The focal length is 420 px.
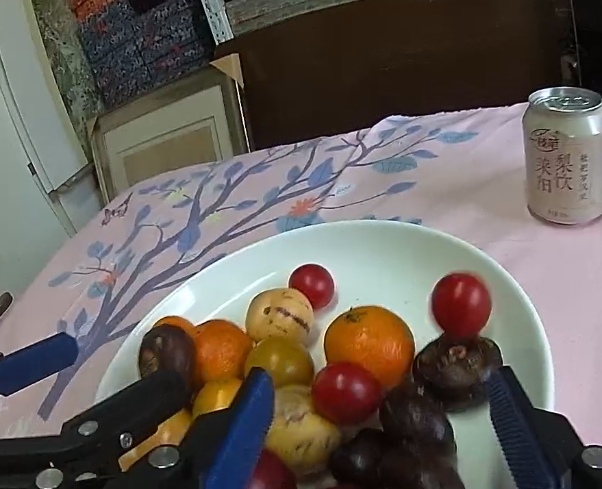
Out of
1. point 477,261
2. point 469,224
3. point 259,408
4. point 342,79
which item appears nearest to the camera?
point 259,408

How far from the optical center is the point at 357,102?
103.7cm

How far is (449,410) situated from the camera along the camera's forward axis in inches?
6.91

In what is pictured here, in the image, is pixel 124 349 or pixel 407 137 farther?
pixel 407 137

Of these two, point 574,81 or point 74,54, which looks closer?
point 574,81

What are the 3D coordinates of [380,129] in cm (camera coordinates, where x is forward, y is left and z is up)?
(49.1, -9.2, 13.9)

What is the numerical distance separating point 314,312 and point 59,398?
241mm

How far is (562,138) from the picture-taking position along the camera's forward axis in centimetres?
22.7

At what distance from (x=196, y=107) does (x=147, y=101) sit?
0.205m

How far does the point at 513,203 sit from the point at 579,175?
0.234ft

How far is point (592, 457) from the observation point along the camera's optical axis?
0.203ft

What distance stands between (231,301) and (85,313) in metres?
0.209

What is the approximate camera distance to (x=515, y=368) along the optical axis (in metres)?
0.167

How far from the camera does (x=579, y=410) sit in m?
0.156

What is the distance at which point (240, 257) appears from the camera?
0.308 m

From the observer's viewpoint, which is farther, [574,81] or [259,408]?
[574,81]

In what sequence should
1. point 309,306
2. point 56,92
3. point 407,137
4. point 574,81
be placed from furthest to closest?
1. point 56,92
2. point 574,81
3. point 407,137
4. point 309,306

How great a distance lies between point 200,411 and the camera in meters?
0.191

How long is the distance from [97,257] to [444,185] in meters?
0.420

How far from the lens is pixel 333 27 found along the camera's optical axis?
0.966 metres

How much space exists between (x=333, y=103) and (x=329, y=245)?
85.2cm

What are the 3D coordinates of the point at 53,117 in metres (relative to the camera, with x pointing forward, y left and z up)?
(1.272, 0.901, 0.450)

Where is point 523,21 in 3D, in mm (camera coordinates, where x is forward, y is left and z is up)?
(782, -487, 533)
